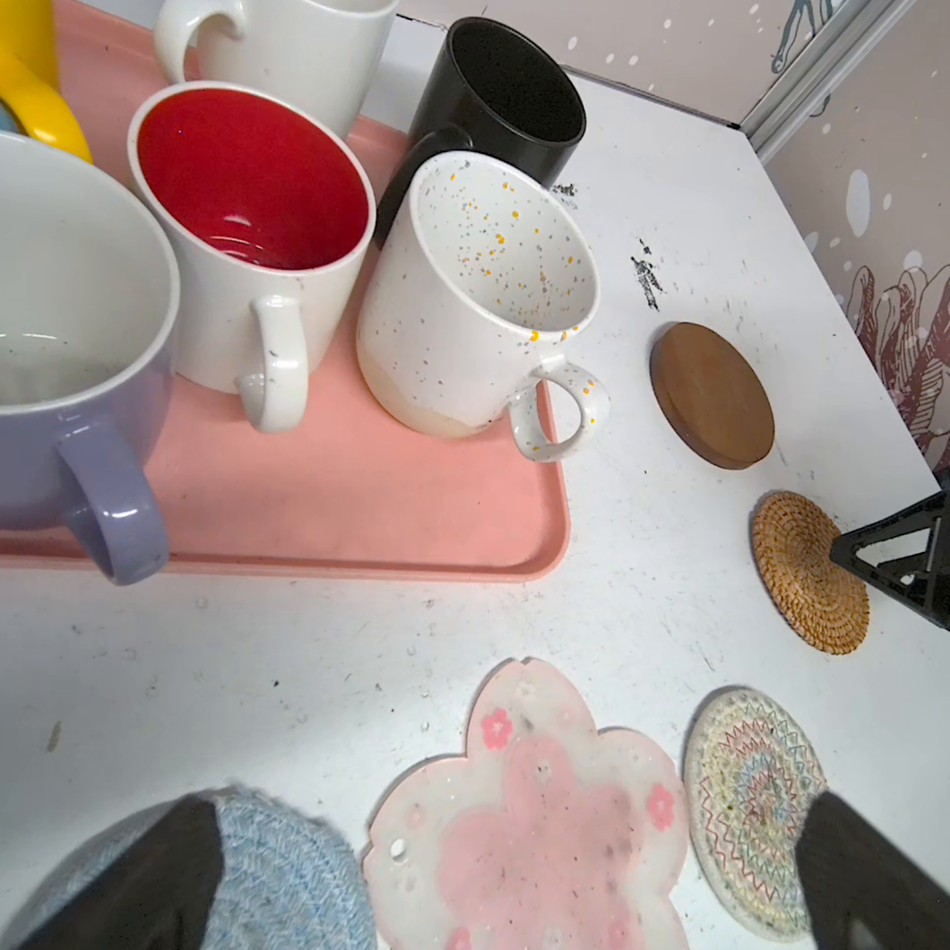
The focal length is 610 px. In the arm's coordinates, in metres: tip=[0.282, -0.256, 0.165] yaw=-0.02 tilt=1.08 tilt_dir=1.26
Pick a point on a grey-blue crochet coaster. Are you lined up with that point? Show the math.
Grey-blue crochet coaster: at (290, 939)
Going straight down, the gripper lands at: (292, 848)
Offset right in the image ≈ 0.004 m
Offset up in the image ≈ -0.024 m
Image right, in the arm's axes = (cos(yaw), sin(yaw)) = (cos(-0.02), sin(-0.02)) = (1.000, -0.020)
Image up, in the arm's axes = (-sin(yaw), cos(yaw)) = (0.020, 1.000)
Move = offset right * image right + offset up * image up = 0.004 * (1.000, -0.020) + (-0.024) * (0.020, 1.000) = (0.004, -0.024) m
Goal = tip + move = (0.282, -0.256) + (0.004, -0.024) = (0.286, -0.280) m
Distance to move = sqrt(0.004^2 + (-0.024)^2) = 0.024 m
Lined up (within 0.02 m)? 0.024 >= 0.02, so no
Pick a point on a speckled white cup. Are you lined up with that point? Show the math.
Speckled white cup: at (523, 263)
Going straight down, the gripper lands at: (292, 848)
Offset right in the image ≈ 0.056 m
Offset up in the image ≈ 0.230 m
Image right, in the arm's axes = (cos(yaw), sin(yaw)) = (cos(-0.02), sin(-0.02)) = (1.000, -0.020)
Image up, in the arm's axes = (-sin(yaw), cos(yaw)) = (0.020, 1.000)
Move = offset right * image right + offset up * image up = 0.056 * (1.000, -0.020) + 0.230 * (0.020, 1.000) = (0.061, 0.229) m
Goal = tip + move = (0.282, -0.256) + (0.061, 0.229) = (0.343, -0.027) m
Distance to move = sqrt(0.061^2 + 0.229^2) = 0.237 m
Lined up (within 0.02 m)? 0.237 >= 0.02, so no
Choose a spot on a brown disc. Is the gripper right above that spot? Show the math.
Brown disc: at (816, 591)
Going straight down, the gripper lands at: (292, 848)
Offset right in the image ≈ 0.316 m
Offset up in the image ≈ 0.139 m
Image right, in the arm's axes = (cos(yaw), sin(yaw)) = (cos(-0.02), sin(-0.02)) = (1.000, -0.020)
Image up, in the arm's axes = (-sin(yaw), cos(yaw)) = (0.020, 1.000)
Move = offset right * image right + offset up * image up = 0.316 * (1.000, -0.020) + 0.139 * (0.020, 1.000) = (0.319, 0.133) m
Goal = tip + move = (0.282, -0.256) + (0.319, 0.133) = (0.601, -0.123) m
Distance to move = sqrt(0.319^2 + 0.133^2) = 0.346 m
Lined up (within 0.02 m)? 0.346 >= 0.02, so no
